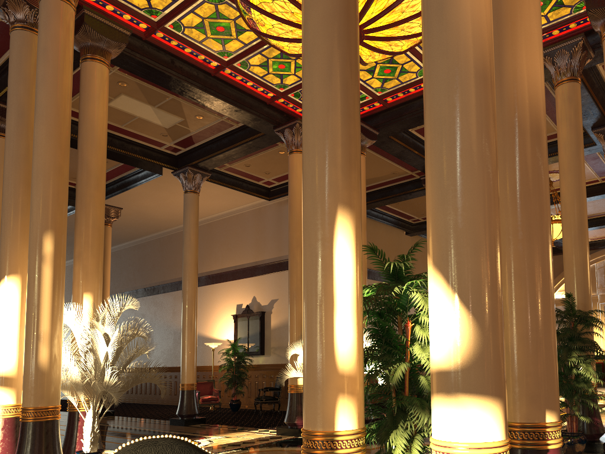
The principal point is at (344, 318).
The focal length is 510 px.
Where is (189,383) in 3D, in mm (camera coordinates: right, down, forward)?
(-3440, 1472, 11574)

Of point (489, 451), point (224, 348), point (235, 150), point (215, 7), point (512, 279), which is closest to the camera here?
point (489, 451)

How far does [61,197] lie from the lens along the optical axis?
18.1 ft

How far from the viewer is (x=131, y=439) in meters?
9.38

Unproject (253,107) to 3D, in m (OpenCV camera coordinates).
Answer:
(-1.69, -3.88, 9.45)

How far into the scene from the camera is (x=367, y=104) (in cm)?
967

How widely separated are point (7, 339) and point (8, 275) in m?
0.73

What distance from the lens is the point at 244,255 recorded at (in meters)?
16.1

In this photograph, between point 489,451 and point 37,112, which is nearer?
point 489,451

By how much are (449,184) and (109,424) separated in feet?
38.4

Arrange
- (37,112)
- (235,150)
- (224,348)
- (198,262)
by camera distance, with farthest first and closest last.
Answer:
(198,262) > (224,348) > (235,150) > (37,112)

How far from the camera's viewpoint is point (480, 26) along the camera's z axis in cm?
244

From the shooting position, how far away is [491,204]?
238 cm

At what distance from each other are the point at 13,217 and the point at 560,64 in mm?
7627

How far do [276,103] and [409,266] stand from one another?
7.39 meters

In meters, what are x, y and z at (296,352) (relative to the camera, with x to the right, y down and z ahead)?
(-0.83, 0.62, 9.36)

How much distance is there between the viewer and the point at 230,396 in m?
16.0

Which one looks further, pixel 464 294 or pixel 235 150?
pixel 235 150

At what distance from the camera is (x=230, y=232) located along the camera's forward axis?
54.3 ft

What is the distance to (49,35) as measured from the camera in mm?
5557

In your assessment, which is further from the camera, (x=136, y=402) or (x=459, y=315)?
(x=136, y=402)

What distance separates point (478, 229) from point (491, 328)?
0.46 meters

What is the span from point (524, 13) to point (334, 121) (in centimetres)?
137
